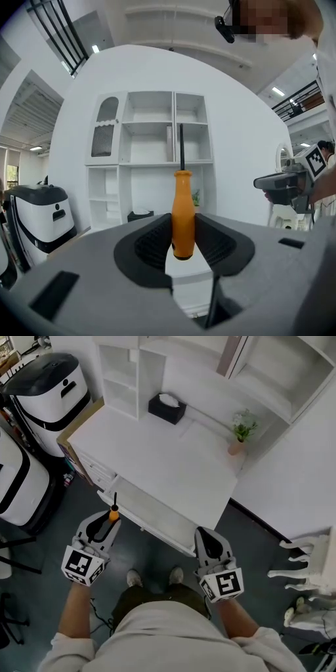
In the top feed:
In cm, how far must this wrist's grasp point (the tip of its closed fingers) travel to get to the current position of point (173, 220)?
1.8

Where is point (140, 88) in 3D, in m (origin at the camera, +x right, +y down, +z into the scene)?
(-0.339, -0.913, 0.963)

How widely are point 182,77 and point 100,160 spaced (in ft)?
4.39

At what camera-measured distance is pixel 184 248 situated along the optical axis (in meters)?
0.10

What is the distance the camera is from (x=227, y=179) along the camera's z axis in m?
0.93

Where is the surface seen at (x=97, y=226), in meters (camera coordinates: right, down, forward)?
(-0.576, 0.461, 0.656)

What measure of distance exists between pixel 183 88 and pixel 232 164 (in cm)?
106.1

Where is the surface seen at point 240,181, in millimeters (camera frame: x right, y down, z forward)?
(807, 156, 931)

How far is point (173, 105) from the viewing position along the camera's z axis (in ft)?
2.35

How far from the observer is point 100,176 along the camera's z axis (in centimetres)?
80.9

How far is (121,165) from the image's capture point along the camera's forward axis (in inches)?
26.83

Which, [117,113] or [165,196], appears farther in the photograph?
[165,196]

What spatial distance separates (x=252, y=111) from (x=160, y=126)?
1.38 meters

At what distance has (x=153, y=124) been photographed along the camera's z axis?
28.86 inches

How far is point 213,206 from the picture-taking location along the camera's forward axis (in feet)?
2.28

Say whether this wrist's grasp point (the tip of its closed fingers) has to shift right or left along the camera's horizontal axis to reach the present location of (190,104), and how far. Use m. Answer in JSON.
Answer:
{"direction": "right", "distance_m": 0.185}

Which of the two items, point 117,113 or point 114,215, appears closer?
point 117,113

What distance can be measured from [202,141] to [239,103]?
3.083 ft

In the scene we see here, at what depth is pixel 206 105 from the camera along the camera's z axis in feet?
2.38

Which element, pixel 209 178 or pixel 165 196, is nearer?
pixel 209 178

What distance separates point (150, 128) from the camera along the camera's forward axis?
79.5 centimetres

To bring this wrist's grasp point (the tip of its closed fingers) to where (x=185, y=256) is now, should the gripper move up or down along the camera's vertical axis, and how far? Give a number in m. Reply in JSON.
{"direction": "down", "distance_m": 0.057}

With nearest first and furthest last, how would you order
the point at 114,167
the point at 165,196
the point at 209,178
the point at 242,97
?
the point at 114,167, the point at 209,178, the point at 165,196, the point at 242,97

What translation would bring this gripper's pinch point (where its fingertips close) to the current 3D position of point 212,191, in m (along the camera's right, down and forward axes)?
(0.323, 0.139, 0.608)

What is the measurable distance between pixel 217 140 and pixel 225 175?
1.256ft

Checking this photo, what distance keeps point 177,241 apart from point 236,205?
1150 mm

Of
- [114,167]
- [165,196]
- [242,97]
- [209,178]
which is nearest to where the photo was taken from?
[114,167]
